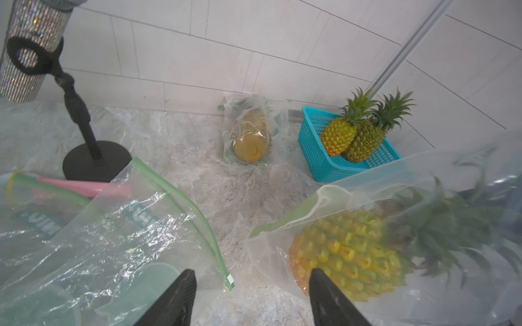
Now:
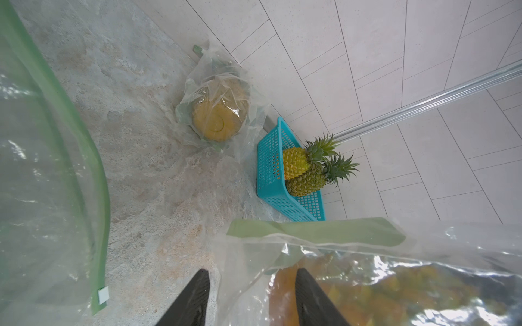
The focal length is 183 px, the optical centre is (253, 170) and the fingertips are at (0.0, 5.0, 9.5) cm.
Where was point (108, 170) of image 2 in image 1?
[205, 213]
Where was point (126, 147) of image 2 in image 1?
[208, 196]
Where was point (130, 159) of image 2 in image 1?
[213, 201]
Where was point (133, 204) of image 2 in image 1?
[226, 227]
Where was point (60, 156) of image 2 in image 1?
[183, 215]
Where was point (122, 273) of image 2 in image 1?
[236, 267]
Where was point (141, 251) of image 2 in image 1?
[242, 252]
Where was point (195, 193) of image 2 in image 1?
[261, 203]
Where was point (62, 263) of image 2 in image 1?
[205, 268]
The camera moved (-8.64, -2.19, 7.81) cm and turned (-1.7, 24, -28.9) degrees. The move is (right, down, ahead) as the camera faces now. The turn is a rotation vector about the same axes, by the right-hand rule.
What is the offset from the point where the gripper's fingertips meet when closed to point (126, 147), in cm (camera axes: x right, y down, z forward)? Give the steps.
Match in image 1: (208, 196)
Lens distortion: small, but non-square pixels can throw off triangulation
Estimated depth ≈ 26.1 cm
Right of the camera ≈ -18.2 cm
Down from the camera ≈ -3.1 cm
Offset = (right, down, depth) - fingertips = (-18.2, -3.1, 26.1) - (0.0, 5.0, 9.5) = (-18.2, -8.1, 16.6) cm
Would closing now pinch that exact spot? no
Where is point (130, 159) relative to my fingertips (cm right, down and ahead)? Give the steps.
Match in image 1: (213, 201)
Lens distortion: small, but non-square pixels can throw off triangulation
Estimated depth ≈ 26.1 cm
Right of the camera ≈ -17.7 cm
Down from the camera ≈ -1.5 cm
Offset = (right, down, depth) - fingertips = (-17.7, -1.5, 26.1) - (0.0, 5.0, 9.5) = (-17.7, -6.5, 16.6) cm
Would closing now pinch that exact spot? no
